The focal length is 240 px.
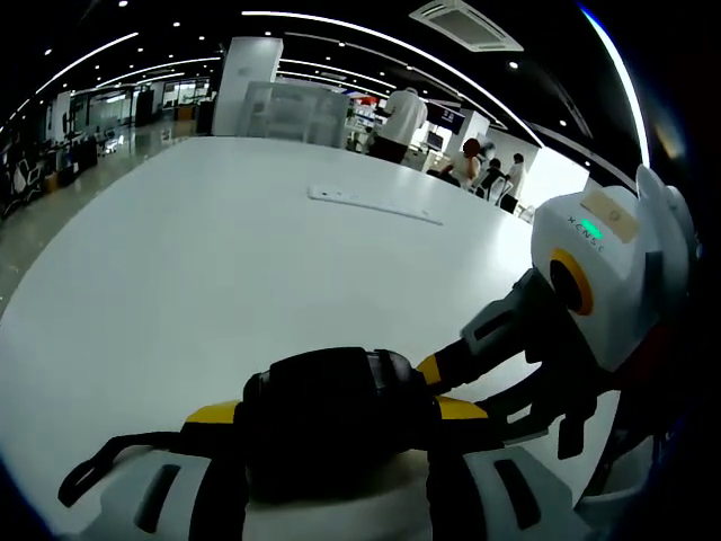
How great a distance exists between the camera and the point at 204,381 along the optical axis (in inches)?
5.09

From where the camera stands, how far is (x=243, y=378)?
0.464ft

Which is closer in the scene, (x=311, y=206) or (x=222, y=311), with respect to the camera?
(x=222, y=311)

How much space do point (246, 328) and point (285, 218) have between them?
0.186 meters

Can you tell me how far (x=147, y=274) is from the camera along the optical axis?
0.563ft

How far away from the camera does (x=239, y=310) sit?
18.0 centimetres

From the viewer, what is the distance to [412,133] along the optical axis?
2348 mm

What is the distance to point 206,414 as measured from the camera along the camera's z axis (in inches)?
2.94

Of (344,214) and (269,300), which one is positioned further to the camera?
(344,214)

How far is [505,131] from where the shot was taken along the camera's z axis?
166.32 inches

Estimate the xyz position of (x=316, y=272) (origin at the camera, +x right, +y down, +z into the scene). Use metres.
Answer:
(-0.032, -0.015, 0.241)

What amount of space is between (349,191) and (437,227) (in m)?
0.193

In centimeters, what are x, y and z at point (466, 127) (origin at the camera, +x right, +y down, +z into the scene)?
(289.0, -384.8, 429.2)

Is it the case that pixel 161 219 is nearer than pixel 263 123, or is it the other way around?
pixel 161 219

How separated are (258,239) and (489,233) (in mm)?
595

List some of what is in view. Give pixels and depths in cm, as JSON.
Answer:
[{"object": "black tape measure", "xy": [339, 418], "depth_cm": 6.9}]

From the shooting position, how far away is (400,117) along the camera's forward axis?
7.267ft

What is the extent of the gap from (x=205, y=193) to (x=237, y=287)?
22.6 cm
